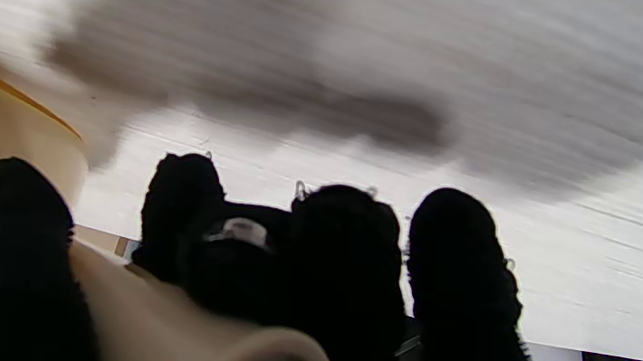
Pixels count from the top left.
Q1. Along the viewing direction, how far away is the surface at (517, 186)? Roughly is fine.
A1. 13 cm.

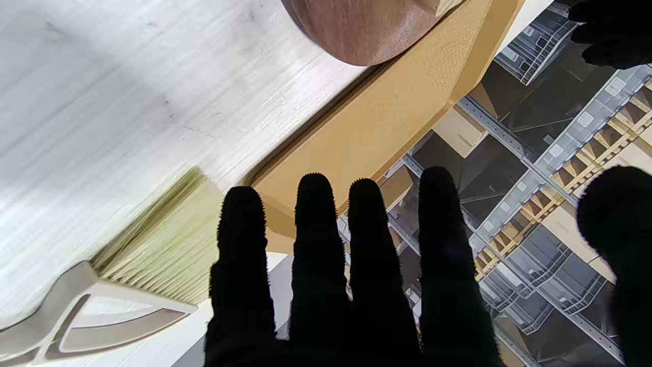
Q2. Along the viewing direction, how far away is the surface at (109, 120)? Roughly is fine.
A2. 11 cm.

